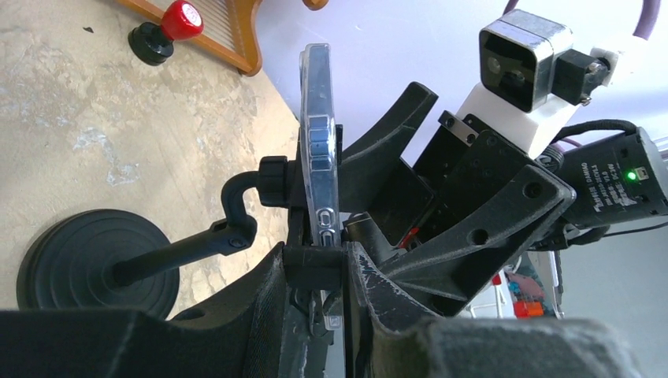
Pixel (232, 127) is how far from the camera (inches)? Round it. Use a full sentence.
Pixel (232, 127) sits 19 inches from the camera.
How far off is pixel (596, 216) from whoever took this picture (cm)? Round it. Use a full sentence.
The z-distance from the camera to pixel (596, 216) is 21 centimeters.
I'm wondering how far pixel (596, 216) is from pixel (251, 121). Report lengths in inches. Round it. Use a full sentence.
In the real scene, pixel (251, 121) and pixel (596, 216) are separated by 18 inches, point to point.
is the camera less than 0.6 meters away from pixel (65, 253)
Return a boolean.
True
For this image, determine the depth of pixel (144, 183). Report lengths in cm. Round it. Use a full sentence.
The estimated depth of pixel (144, 183) from the camera is 32 centimeters.
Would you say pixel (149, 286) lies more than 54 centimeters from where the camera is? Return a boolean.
False
